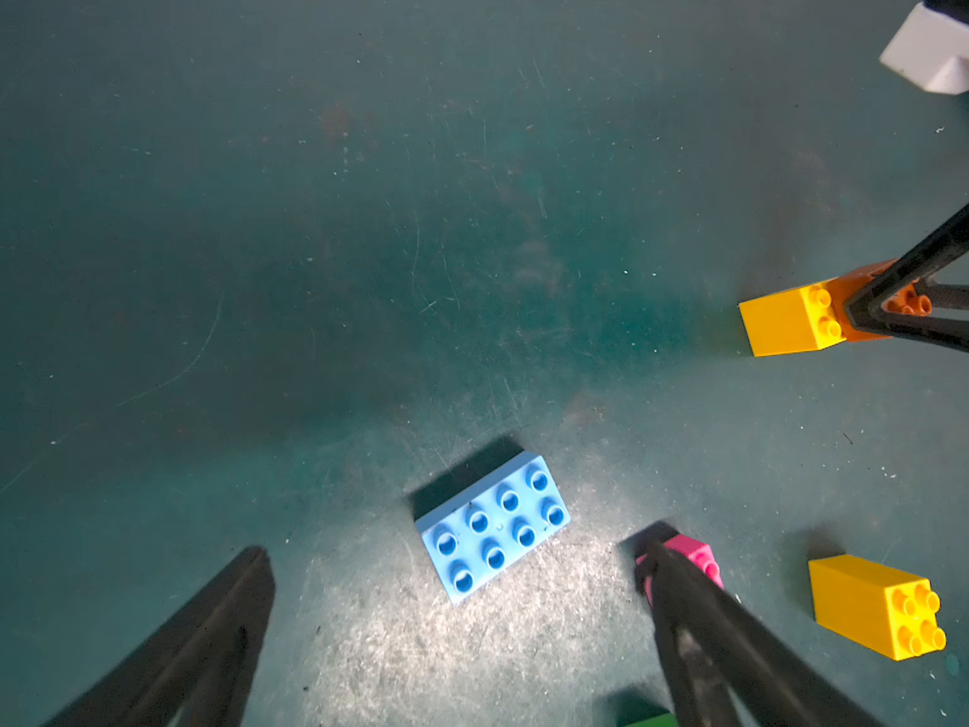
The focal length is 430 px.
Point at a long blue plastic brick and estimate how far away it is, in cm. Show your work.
Position in the image: (480, 532)
Edge pixels: (434, 564), (555, 485)
Size in pixels = sqrt((555 - 434)^2 + (564 - 485)^2) = 145 px
True size: about 6.1 cm
Distance = focal length * true size / size in pixels = 430 * 6.1 / 145 = 18.1 cm
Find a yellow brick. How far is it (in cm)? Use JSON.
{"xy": [877, 604], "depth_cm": 21.2}
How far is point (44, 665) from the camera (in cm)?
15.5
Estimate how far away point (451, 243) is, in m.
0.215
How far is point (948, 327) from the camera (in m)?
0.177
